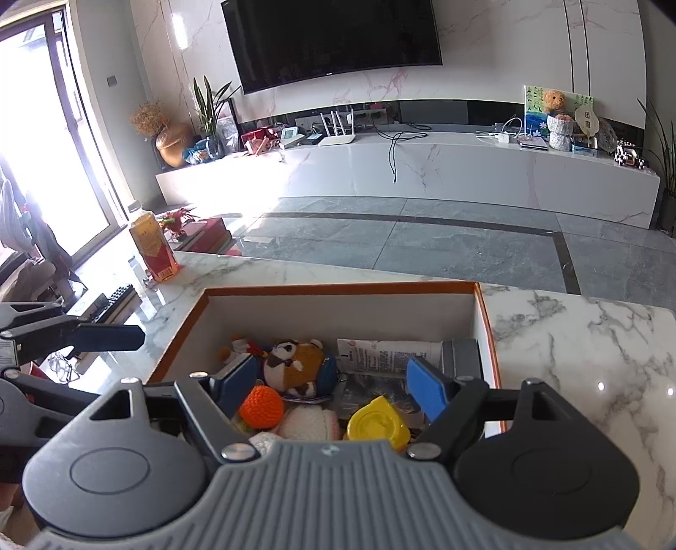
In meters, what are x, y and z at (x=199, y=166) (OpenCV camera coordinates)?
(-0.979, -0.850, 1.997)

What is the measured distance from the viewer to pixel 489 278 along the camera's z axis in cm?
101.9

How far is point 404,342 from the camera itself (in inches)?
12.40

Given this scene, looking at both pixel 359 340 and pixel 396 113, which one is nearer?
pixel 359 340

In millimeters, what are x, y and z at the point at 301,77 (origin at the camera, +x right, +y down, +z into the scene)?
(-198, -1182, 1502)

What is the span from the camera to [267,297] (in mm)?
327

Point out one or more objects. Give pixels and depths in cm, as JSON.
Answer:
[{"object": "white tube", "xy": [385, 353], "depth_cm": 32.3}, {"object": "orange-rimmed white box", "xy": [338, 311], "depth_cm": 31.8}, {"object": "plush red panda", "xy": [296, 364], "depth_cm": 31.1}, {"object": "orange crochet ball", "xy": [262, 406], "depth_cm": 26.2}, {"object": "yellow lid", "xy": [378, 423], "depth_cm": 25.9}, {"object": "grey case", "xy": [463, 358], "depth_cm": 26.1}]

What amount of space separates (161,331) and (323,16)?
165.3cm

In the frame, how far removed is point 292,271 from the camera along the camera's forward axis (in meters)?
0.55

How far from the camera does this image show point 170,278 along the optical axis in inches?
24.06

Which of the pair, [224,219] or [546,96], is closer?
[546,96]

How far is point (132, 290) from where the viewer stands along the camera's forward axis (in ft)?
1.92

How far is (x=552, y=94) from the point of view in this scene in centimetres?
103.6

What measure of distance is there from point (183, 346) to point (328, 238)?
117.7 cm

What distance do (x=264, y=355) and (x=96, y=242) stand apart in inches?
108.86

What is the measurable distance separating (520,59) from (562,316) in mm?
1463

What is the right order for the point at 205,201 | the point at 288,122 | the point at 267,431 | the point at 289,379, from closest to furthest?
1. the point at 267,431
2. the point at 289,379
3. the point at 288,122
4. the point at 205,201

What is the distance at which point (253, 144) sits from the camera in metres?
1.81
